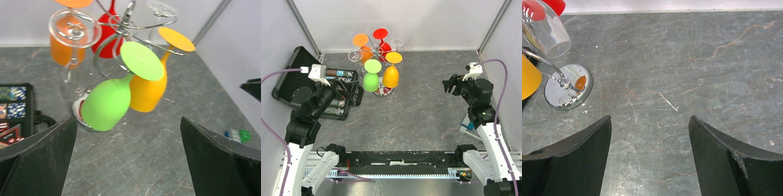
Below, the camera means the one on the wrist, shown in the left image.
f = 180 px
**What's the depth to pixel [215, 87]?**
Roughly 33.6in

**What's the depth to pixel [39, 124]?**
Roughly 18.1in

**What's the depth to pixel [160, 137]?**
Roughly 23.4in

